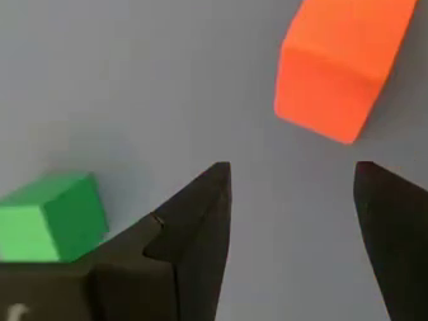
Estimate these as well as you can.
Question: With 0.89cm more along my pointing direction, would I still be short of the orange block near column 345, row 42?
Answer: yep

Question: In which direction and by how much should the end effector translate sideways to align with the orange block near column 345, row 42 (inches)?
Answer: right by 0.6in

